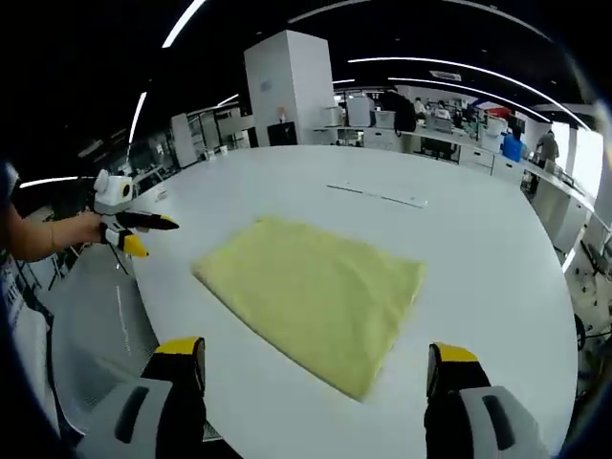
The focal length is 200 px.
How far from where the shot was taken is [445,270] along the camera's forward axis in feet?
0.916

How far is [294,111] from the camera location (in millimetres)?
2405

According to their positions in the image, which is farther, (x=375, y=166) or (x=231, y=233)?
(x=375, y=166)

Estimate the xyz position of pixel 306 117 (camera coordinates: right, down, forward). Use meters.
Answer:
(-0.108, -1.956, 2.549)

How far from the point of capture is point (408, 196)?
495 millimetres

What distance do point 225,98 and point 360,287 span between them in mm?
7097

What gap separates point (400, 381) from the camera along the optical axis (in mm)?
167

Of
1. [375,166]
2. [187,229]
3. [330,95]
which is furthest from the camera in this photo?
[330,95]

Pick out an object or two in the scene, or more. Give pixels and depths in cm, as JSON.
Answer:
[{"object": "cloth", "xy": [315, 292], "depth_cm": 28.1}]

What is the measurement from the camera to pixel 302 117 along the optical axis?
2494 millimetres

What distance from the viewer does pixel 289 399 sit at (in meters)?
0.167

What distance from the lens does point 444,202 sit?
458mm

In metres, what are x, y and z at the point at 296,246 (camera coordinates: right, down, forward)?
(-0.031, -0.004, 0.367)

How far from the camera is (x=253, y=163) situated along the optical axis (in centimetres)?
100.1

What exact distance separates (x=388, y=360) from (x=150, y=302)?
0.410m

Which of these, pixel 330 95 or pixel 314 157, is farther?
pixel 330 95

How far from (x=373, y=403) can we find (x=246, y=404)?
13.4 cm

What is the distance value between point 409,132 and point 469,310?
2339 millimetres
